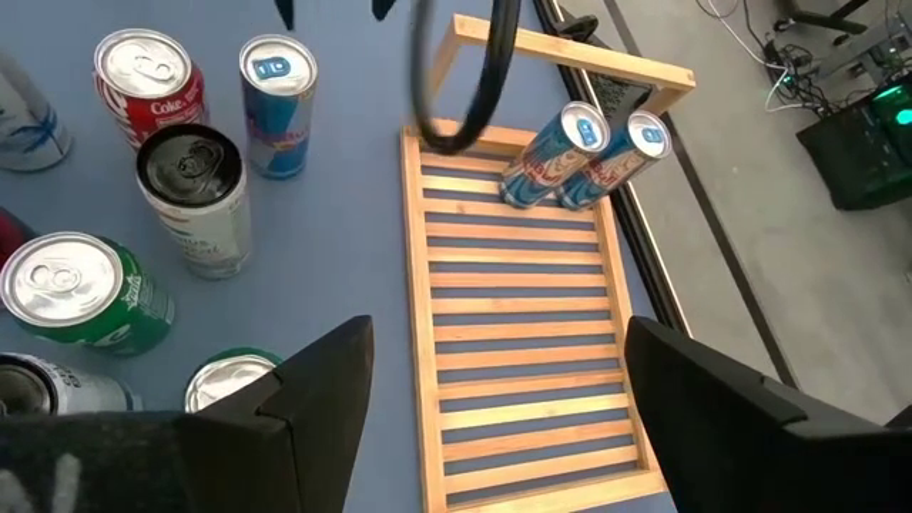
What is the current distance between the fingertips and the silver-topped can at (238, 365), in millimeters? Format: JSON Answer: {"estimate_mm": 219}
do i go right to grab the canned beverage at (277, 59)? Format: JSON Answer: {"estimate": false}
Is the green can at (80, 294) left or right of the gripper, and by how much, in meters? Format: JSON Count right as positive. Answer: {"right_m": -0.22}
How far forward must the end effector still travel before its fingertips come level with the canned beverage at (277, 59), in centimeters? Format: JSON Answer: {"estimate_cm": 27}
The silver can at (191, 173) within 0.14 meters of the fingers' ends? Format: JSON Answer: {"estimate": false}
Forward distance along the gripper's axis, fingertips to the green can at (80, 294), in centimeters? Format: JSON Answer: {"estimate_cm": 13}
